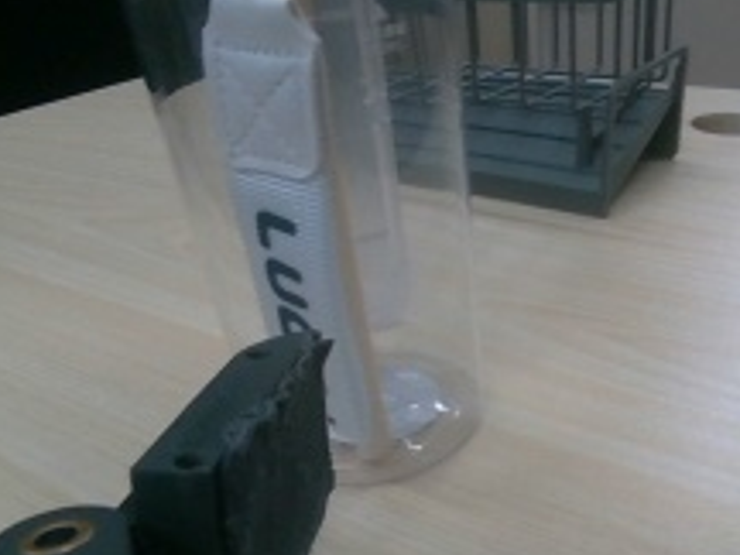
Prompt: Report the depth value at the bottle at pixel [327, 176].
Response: 5.8in

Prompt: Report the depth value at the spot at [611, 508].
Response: 7.4in

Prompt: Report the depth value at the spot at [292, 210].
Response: 6.0in

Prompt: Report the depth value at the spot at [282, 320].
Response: 6.7in

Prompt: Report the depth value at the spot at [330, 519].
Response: 7.9in

